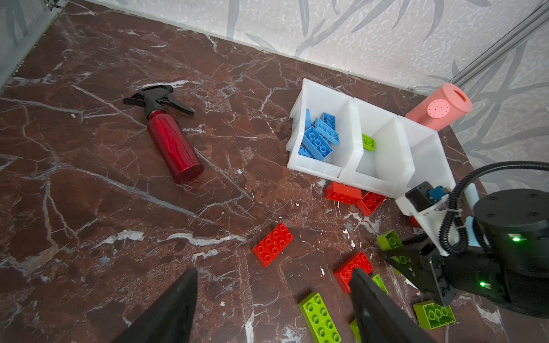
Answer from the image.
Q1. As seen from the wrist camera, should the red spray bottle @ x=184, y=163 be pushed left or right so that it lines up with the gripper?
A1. right

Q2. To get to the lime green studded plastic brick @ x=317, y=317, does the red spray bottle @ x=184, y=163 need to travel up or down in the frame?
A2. down

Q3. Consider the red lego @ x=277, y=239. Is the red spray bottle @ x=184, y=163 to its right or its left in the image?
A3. left

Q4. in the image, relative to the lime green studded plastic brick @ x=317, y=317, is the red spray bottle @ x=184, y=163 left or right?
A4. left

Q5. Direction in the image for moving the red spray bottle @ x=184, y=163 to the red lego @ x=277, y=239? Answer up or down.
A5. down

